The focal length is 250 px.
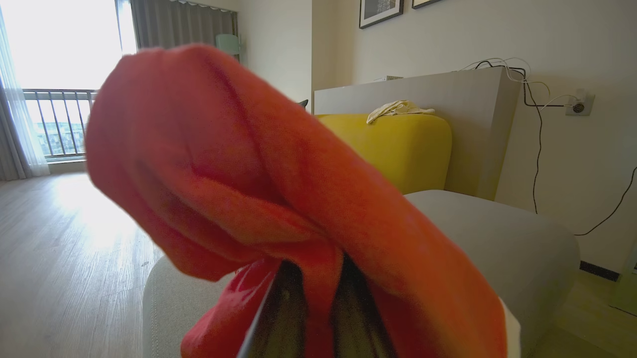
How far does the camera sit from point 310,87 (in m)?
2.15

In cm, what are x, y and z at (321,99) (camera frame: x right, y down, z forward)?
(2.7, -62.1, 190.9)

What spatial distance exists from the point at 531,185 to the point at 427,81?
70.2cm

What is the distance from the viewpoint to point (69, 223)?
1505 millimetres

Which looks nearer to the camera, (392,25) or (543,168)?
(543,168)

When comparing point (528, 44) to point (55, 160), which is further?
point (55, 160)

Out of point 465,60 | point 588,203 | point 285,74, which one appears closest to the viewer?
point 588,203

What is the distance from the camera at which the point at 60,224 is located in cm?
149.1

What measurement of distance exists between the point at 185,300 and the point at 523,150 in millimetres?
1467

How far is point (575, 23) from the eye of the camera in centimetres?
96.2

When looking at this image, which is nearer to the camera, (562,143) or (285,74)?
(562,143)

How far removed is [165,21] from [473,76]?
3461mm

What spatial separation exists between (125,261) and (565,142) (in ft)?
6.74

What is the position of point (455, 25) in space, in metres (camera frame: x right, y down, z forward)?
(0.788, -0.879, 1.375)

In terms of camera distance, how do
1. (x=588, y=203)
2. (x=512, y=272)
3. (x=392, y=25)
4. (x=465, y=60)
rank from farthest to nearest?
(x=392, y=25) → (x=465, y=60) → (x=588, y=203) → (x=512, y=272)

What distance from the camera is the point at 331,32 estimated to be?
83.91 inches

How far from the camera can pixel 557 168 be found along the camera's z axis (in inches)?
41.60

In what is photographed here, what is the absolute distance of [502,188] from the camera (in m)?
1.24

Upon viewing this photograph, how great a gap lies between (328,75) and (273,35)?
912 millimetres

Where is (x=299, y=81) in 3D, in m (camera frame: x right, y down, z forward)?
(-0.168, -0.913, 2.287)

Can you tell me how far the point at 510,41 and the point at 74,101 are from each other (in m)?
4.01

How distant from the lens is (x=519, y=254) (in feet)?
1.70

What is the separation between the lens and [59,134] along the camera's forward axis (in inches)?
104.84
